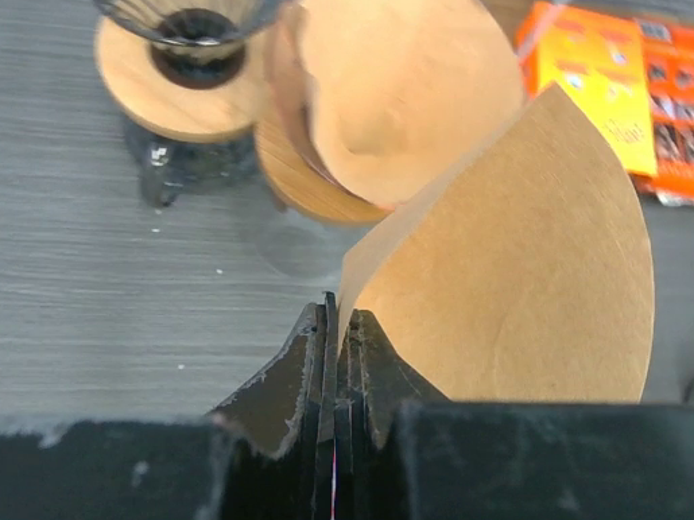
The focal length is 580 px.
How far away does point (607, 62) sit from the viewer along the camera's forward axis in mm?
489

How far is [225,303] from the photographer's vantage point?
0.422 m

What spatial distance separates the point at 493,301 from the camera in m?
0.135

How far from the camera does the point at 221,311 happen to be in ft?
1.377

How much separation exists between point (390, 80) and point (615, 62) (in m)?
0.345

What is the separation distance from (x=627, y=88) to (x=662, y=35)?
0.345 feet

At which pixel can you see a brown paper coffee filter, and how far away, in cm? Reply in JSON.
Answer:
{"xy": [523, 276], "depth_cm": 13.4}

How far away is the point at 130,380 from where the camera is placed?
39.3 centimetres

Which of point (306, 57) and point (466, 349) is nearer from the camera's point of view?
point (466, 349)

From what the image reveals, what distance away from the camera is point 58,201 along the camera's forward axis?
41.9 cm

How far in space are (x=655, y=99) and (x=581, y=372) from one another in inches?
18.49

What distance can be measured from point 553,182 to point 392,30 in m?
0.138

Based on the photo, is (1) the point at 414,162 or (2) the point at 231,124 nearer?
(1) the point at 414,162

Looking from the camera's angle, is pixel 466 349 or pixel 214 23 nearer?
pixel 466 349

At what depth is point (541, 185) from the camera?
0.130m

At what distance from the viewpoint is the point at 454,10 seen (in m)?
0.251

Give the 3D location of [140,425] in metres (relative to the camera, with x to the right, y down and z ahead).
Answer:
(-0.012, 0.010, 0.034)

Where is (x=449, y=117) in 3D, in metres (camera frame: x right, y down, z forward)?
(0.043, -0.060, 0.244)
